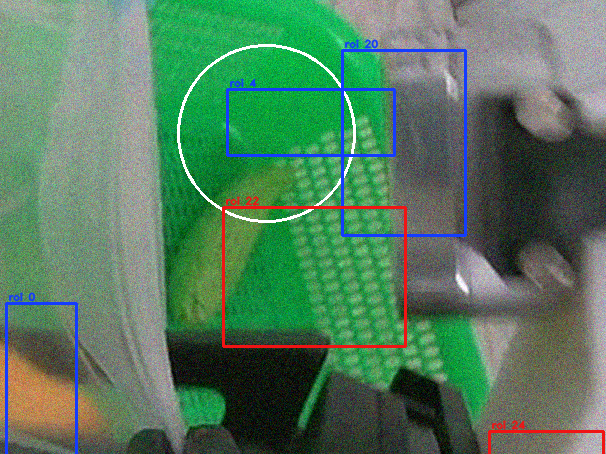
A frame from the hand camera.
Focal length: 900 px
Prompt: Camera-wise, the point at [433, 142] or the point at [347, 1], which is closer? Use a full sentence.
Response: Looking at the point at [433, 142] and the point at [347, 1], the camera sits closer to the point at [433, 142].

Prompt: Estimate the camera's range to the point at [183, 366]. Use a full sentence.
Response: The point at [183, 366] has a depth from the camera of 17.1 cm.

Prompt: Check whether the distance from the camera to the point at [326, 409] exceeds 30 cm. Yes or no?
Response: no

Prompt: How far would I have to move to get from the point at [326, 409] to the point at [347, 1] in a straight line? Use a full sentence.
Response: Measured point to point, the point at [326, 409] and the point at [347, 1] are 62.1 cm apart.

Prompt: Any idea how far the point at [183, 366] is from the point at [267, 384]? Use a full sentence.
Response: As the crow flies, the point at [183, 366] to the point at [267, 384] is 1.6 cm.

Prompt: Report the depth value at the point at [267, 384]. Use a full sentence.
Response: From the viewpoint of this photo, the point at [267, 384] is 17.2 cm away.

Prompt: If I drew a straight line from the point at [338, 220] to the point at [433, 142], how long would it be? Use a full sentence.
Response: The 3D distance between the point at [338, 220] and the point at [433, 142] comes to 42.4 cm.

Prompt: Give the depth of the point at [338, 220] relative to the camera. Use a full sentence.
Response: From the lens, the point at [338, 220] is about 54.1 cm away.

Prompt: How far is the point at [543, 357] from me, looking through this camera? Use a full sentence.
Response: Judging by eye, the point at [543, 357] is 13.2 cm from the camera.

